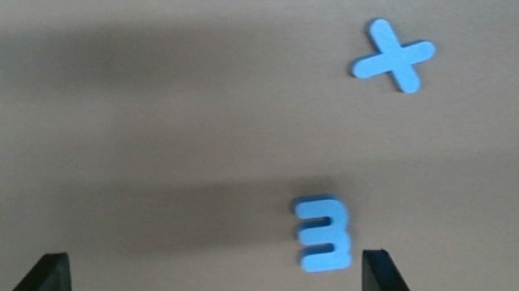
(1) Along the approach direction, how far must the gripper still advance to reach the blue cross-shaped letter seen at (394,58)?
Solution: 2.7 in from the fingertips.
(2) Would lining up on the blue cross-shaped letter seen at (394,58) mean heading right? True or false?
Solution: True.
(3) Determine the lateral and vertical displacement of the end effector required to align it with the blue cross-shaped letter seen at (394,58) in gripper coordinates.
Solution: It's 3.0 in right and 2.4 in up in the gripper's frame.
